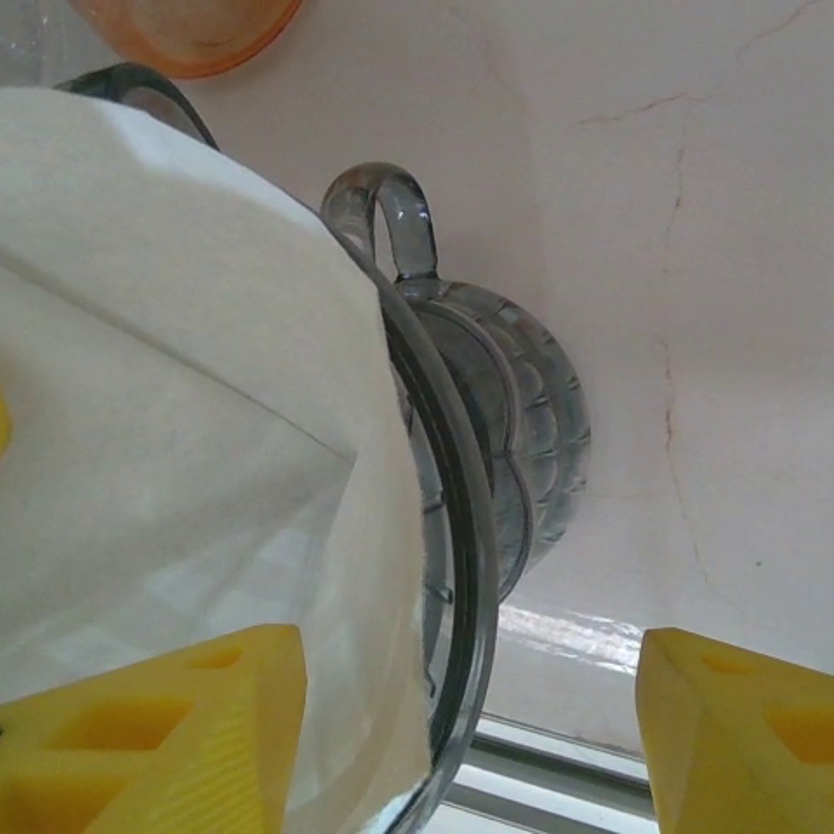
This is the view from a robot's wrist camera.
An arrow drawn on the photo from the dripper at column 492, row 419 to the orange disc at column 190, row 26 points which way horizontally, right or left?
left
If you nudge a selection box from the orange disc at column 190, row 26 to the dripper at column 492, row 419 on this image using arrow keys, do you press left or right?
right
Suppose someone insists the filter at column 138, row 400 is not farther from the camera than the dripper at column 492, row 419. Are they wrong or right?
right
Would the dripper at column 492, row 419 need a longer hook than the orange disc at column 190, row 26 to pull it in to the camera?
no
